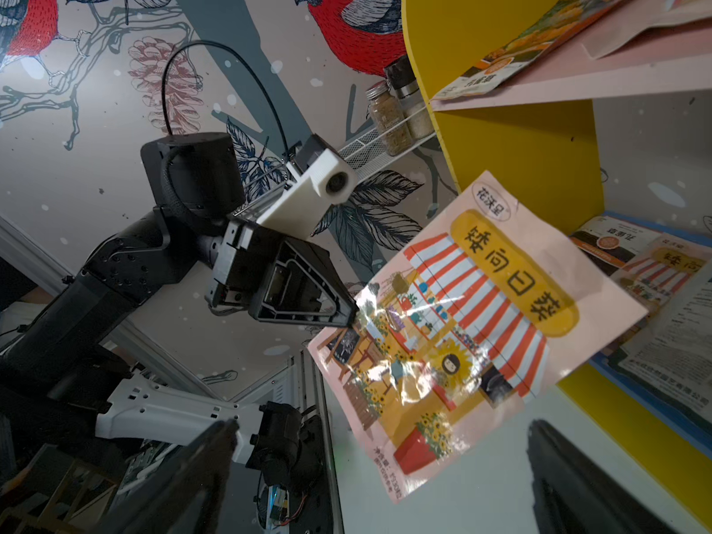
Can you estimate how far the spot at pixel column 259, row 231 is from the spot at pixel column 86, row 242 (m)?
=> 0.608m
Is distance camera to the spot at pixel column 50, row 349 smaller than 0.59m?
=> Yes
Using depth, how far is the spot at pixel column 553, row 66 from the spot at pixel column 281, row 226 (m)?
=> 0.223m
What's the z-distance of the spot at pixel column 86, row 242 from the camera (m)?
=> 0.626m
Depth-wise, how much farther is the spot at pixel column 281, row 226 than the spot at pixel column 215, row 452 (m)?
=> 0.170m
